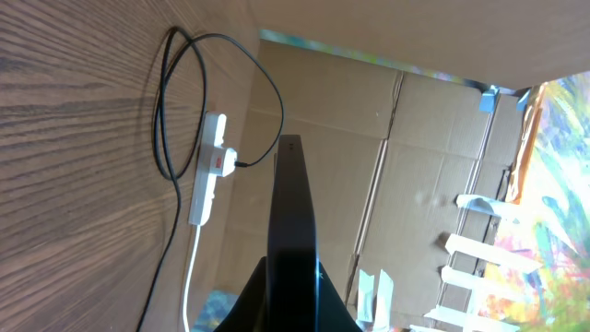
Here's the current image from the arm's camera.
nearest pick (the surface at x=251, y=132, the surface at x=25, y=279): The surface at x=25, y=279.
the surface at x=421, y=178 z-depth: 96.8 cm.
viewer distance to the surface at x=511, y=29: 54.4 cm.
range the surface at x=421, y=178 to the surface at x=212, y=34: 78.9 cm.
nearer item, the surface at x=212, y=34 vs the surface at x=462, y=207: The surface at x=212, y=34.
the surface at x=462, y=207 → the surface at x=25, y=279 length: 107.2 cm.
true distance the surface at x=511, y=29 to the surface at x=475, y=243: 71.5 cm.
